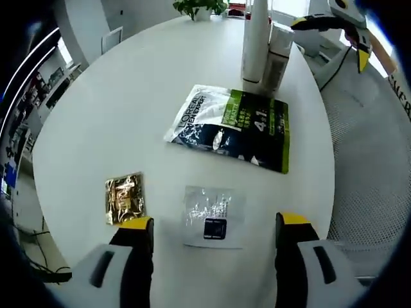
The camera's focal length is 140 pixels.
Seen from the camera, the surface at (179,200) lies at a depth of 0.14 m.
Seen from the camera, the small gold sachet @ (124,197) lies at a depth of 0.14 m.
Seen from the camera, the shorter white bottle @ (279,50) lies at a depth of 0.12 m.
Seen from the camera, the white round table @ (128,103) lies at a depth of 0.21 m.
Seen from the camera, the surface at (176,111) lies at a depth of 0.19 m.
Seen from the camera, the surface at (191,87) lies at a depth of 0.21 m.
